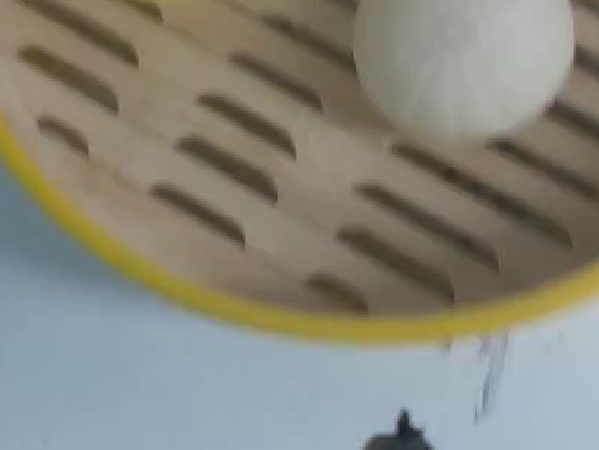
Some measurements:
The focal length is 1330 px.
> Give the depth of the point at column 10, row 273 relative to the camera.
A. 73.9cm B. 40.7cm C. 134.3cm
B
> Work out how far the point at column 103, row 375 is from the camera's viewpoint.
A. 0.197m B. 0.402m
B
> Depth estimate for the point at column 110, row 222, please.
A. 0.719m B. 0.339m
B
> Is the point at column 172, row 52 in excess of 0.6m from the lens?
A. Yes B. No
B
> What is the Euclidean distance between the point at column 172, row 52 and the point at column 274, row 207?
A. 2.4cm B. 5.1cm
B
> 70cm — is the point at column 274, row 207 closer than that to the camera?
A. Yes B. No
A
